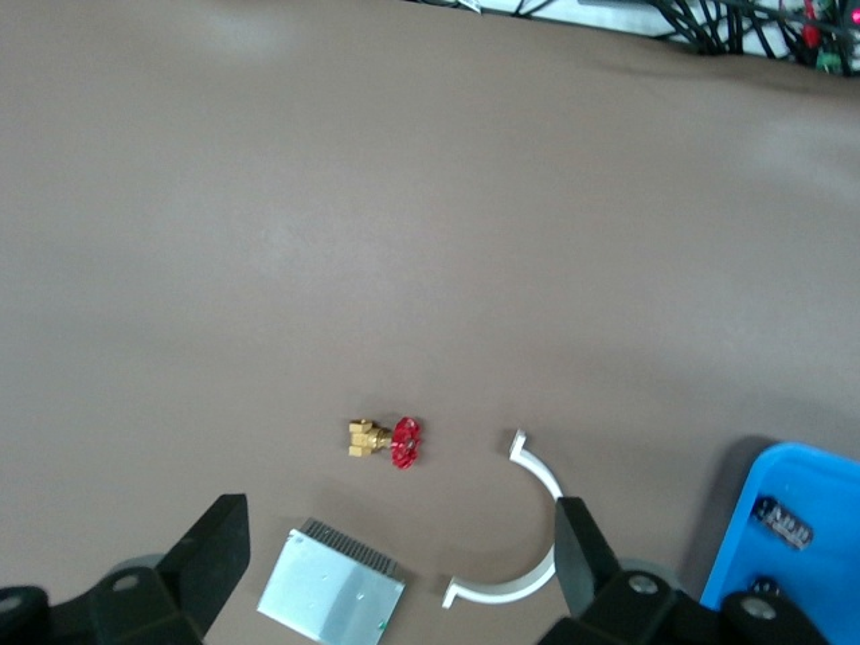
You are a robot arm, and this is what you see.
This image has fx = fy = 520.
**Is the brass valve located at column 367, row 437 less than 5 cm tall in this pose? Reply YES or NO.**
YES

